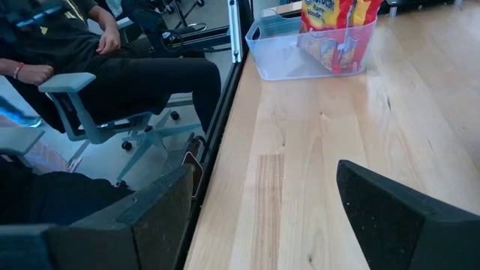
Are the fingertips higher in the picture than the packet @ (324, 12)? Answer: No.
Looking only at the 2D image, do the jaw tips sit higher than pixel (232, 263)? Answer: Yes.
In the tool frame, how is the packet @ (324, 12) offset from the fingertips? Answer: The gripper should go 122 mm right, 104 mm up and 321 mm forward.
